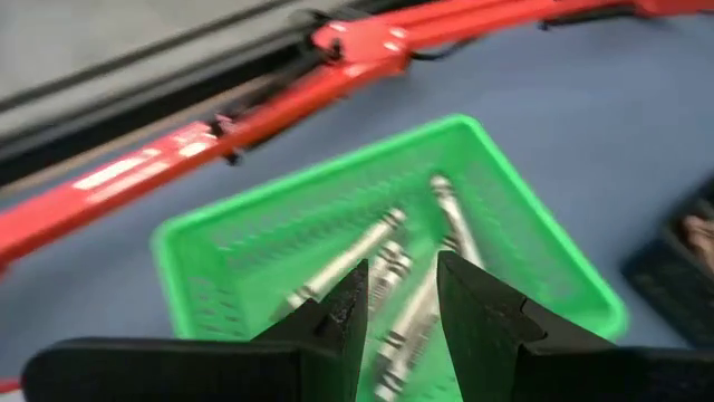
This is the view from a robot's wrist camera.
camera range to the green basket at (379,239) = 198 mm
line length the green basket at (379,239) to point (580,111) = 185 mm
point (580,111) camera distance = 262 mm
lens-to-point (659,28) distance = 312 mm
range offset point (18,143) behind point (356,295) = 130 mm
